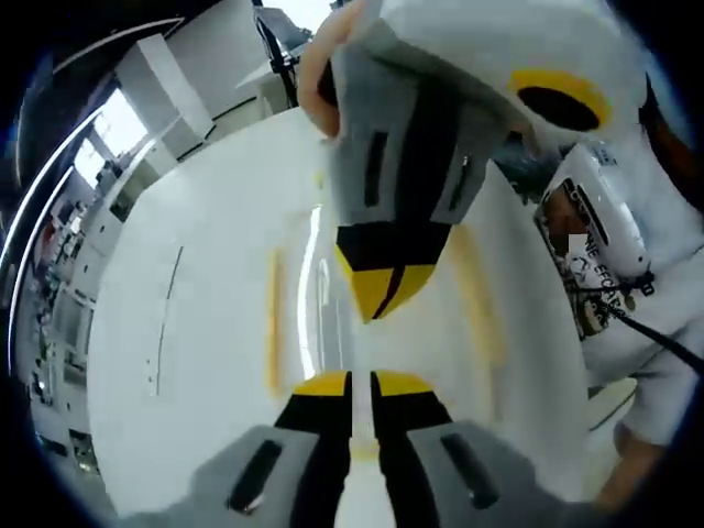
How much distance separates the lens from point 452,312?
0.21 meters

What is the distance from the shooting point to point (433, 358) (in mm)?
190

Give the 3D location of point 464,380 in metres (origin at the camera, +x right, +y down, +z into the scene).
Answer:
(0.096, 0.106, 0.173)

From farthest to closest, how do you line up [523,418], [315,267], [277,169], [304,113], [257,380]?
[304,113] → [277,169] → [315,267] → [257,380] → [523,418]

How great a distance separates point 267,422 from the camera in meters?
0.19

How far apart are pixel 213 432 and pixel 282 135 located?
58.5cm

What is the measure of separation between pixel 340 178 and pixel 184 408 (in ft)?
1.15

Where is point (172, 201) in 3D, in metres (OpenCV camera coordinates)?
(-0.527, -0.172, 0.486)

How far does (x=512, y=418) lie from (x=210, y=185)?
66.2 centimetres

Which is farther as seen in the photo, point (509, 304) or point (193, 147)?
point (193, 147)

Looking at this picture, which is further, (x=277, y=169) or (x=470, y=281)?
(x=277, y=169)

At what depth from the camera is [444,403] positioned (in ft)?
0.55

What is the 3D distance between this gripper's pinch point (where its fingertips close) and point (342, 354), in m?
0.10

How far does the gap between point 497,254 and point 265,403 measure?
0.977 feet

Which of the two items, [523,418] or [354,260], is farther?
[523,418]

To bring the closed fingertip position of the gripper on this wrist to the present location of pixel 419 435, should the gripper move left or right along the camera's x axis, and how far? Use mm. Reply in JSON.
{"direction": "right", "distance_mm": 21}

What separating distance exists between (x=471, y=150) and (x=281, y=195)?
325mm

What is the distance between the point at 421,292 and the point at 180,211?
1.827ft

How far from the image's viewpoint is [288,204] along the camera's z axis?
33.3 cm

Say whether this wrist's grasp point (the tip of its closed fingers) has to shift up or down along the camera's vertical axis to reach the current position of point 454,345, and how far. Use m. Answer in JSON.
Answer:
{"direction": "down", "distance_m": 0.026}

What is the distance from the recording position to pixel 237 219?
348mm

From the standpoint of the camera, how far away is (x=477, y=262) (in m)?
0.23

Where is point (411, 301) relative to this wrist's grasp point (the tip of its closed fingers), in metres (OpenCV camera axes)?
(0.056, -0.012, 0.097)

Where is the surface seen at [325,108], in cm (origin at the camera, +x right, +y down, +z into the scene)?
(-1.5, -6.9, 8.6)

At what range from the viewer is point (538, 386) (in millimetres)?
147

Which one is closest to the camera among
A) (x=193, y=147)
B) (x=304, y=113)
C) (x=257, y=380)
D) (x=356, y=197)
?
(x=356, y=197)

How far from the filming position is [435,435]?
2.03 inches
